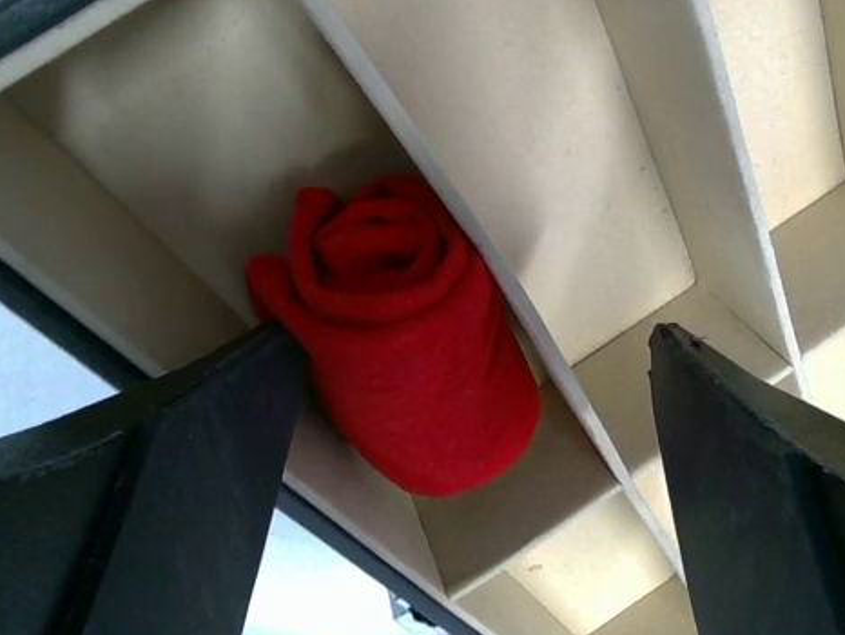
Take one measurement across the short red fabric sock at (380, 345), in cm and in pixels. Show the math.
True span ≈ 4.4 cm
Edges: (318, 390), (488, 270)
Span in the image = sqrt((488 - 318)^2 + (390 - 270)^2) = 208 px
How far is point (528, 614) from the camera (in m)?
0.260
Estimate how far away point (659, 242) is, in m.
0.209
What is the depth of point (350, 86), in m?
0.156
